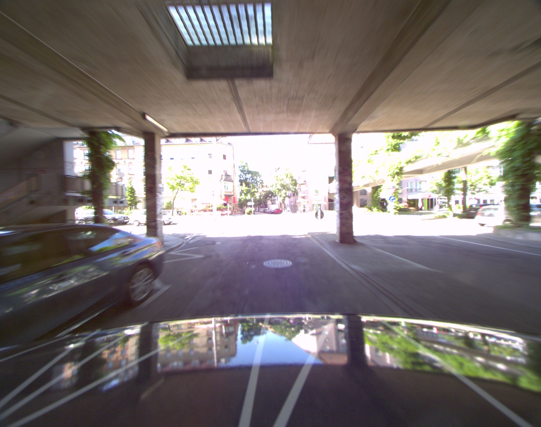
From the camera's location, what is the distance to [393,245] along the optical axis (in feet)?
28.4

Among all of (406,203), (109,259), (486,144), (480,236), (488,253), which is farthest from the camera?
(406,203)

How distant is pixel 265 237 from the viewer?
11.6 metres

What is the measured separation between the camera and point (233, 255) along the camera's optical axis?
7.38 m

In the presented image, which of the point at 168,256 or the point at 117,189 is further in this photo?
the point at 117,189

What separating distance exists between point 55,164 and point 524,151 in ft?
70.9

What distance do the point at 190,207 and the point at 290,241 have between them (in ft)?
110

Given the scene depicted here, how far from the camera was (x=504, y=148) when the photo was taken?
32.0 ft

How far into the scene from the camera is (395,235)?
1119 centimetres

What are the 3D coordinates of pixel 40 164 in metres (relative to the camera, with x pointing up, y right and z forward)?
(2.37, -11.15, 9.71)

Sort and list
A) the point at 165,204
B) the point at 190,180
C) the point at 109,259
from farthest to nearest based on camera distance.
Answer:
the point at 165,204 > the point at 190,180 > the point at 109,259

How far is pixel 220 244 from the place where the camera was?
972cm

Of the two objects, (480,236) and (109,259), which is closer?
(109,259)

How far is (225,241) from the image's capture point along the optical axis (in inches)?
413

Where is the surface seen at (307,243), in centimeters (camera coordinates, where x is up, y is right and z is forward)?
(-136, 169, 930)

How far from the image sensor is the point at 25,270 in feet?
7.63

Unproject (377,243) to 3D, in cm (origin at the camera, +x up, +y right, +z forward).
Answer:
(-136, 487, 927)

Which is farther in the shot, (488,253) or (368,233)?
(368,233)

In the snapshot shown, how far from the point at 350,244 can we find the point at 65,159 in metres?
13.8

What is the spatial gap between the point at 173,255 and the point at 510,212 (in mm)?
15256

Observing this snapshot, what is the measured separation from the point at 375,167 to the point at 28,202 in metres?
25.6

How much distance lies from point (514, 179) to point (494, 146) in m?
3.09

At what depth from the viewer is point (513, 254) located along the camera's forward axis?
696 centimetres
